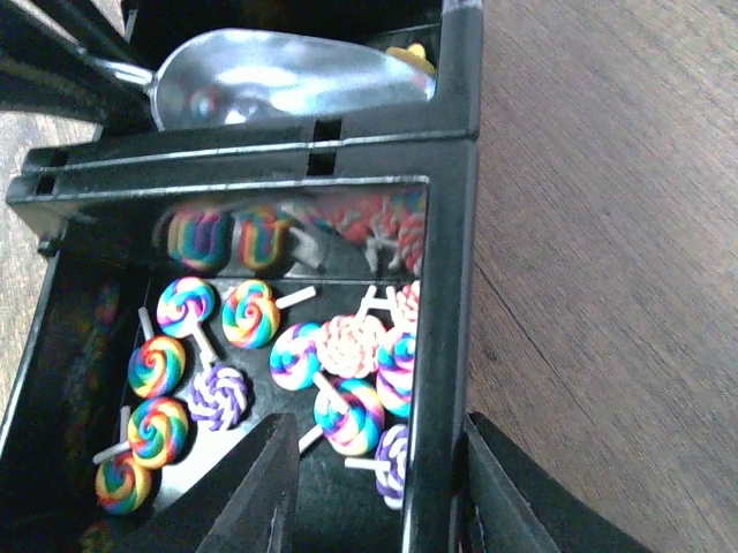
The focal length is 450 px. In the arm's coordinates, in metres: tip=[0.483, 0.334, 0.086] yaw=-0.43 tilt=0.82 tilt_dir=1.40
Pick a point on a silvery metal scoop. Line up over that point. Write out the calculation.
Silvery metal scoop: pixel (228, 75)
Going straight down, the gripper lands at: (422, 438)
Offset right in the picture ≈ -0.064 m
Offset up in the picture ≈ 0.132 m
Picture right, in the arm's axes = (cos(yaw), sin(yaw)) = (cos(-0.43), sin(-0.43)) = (0.909, -0.417)
Picture up, in the arm's axes = (-sin(yaw), cos(yaw)) = (0.417, 0.909)
Move = offset right × picture right + offset up × picture up = -0.064 × (0.909, -0.417) + 0.132 × (0.417, 0.909) = (-0.003, 0.147) m
New position = tip + move = (0.483, 0.334) + (-0.003, 0.147) = (0.480, 0.481) m
Length of the move = √((-0.003)² + 0.147²) = 0.147 m
Lined up before the move (within 0.02 m)? 0.147 ≥ 0.02, so no
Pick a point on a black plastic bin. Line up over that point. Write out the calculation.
Black plastic bin: pixel (96, 219)
Going straight down, the gripper lands at: (422, 438)
Offset right in the picture ≈ -0.102 m
Offset up in the picture ≈ 0.070 m
Picture right, in the arm's axes = (cos(yaw), sin(yaw)) = (cos(-0.43), sin(-0.43)) = (0.909, -0.417)
Picture up, in the arm's axes = (-sin(yaw), cos(yaw)) = (0.417, 0.909)
Move = offset right × picture right + offset up × picture up = -0.102 × (0.909, -0.417) + 0.070 × (0.417, 0.909) = (-0.064, 0.106) m
New position = tip + move = (0.483, 0.334) + (-0.064, 0.106) = (0.419, 0.440) m
Length of the move = √((-0.064)² + 0.106²) = 0.124 m
Lined up before the move (within 0.02 m)? 0.124 ≥ 0.02, so no
